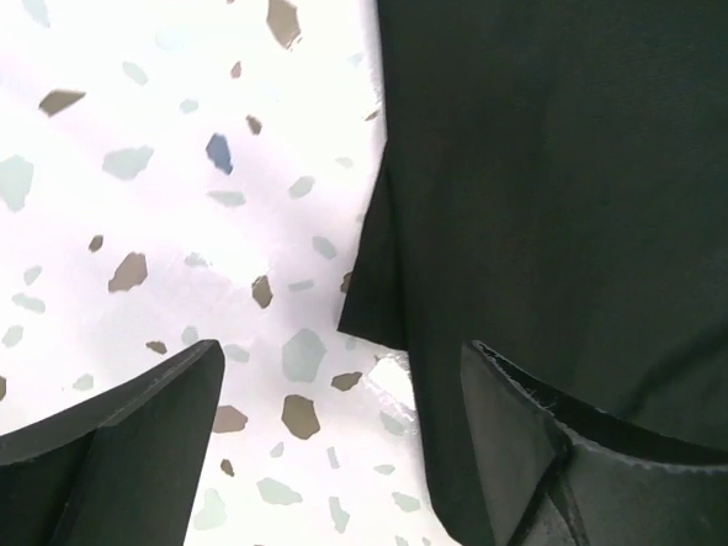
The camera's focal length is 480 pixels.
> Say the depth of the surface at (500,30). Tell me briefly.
It's about 0.186 m away.
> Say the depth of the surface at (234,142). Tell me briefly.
It's about 0.191 m away.
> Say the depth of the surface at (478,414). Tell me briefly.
It's about 0.127 m away.
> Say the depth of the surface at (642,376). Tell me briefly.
It's about 0.206 m away.
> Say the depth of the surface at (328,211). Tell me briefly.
It's about 0.196 m away.
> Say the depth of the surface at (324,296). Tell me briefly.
It's about 0.201 m away.
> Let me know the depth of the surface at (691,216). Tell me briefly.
The camera is 0.197 m from the surface at (691,216).
